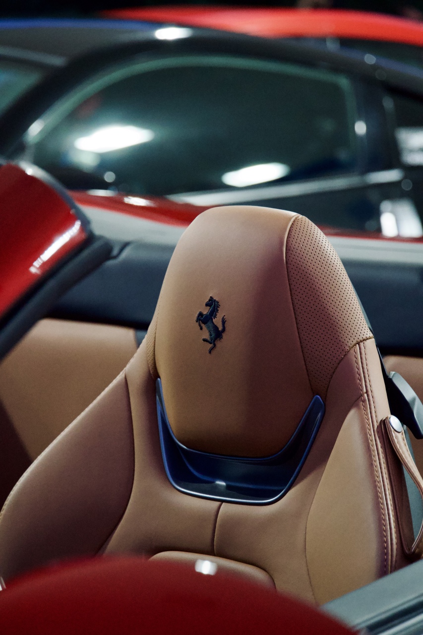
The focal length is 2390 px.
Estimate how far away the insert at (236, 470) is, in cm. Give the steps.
Edges: (157, 417), (323, 417)
Real span ≈ 19.5 cm
Span in pixels = 323 - 157 = 166 px
Depth = focal length * real span / span in pixels = 2390 * 19.5 / 166 = 280.8 cm
